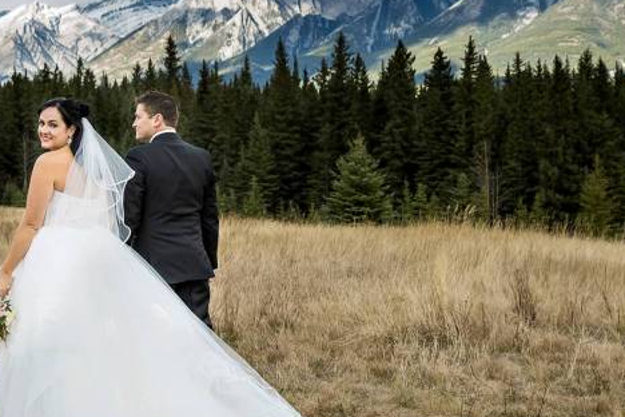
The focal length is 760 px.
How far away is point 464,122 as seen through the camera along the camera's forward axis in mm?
60748

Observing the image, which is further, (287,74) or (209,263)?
(287,74)

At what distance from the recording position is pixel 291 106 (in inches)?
2665

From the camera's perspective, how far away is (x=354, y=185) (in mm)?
33536

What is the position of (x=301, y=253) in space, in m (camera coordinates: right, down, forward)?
(-0.22, 0.87, 14.85)

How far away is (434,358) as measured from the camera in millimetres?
8229

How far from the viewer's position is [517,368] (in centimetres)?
796

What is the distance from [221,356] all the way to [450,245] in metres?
8.77

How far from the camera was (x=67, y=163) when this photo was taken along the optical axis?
5.66 m

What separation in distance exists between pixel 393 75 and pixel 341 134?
279 inches

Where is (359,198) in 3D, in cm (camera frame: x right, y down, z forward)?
(205, -44, 3298)

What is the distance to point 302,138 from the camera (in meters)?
68.4

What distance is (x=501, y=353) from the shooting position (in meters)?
8.64

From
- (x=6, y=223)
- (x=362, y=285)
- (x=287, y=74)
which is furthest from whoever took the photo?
(x=287, y=74)

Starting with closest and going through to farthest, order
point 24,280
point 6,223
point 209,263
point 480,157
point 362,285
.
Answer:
point 24,280 → point 209,263 → point 362,285 → point 6,223 → point 480,157

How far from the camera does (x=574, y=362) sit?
7.89 meters

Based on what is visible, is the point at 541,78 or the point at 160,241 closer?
the point at 160,241

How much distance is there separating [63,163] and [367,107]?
203 ft

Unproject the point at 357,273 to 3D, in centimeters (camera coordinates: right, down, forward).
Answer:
(76, 110, 1298)

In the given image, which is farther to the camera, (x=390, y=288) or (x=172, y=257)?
(x=390, y=288)

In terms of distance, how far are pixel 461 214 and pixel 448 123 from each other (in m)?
44.8

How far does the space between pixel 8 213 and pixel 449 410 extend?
31.0 meters

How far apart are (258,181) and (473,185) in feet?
60.1
